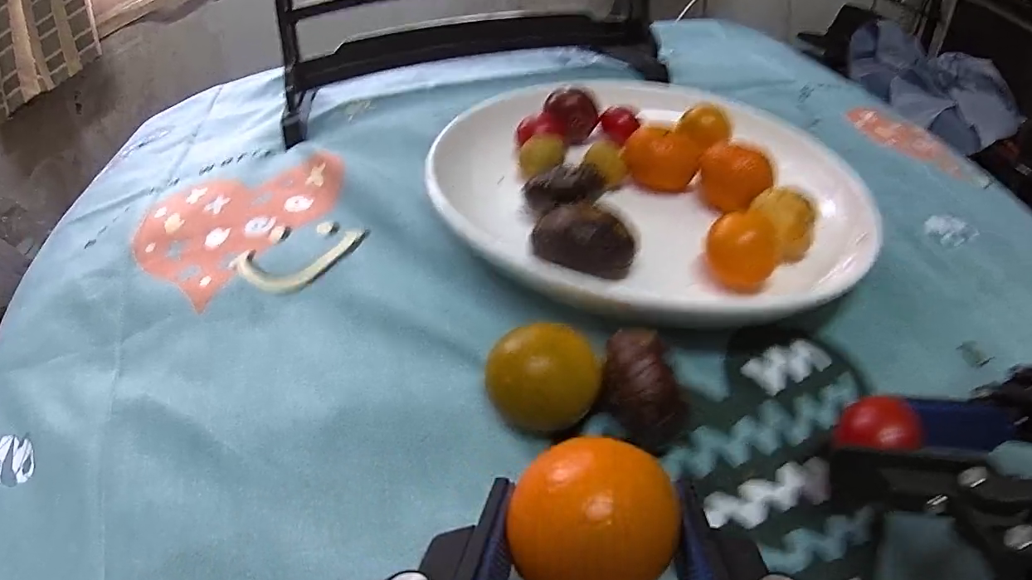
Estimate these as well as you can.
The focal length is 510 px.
* **the yellow-green fruit span across:** 0.040 m.
* **range the smooth orange at x=593, y=525 to the yellow-green fruit at x=542, y=376:** 0.081 m.
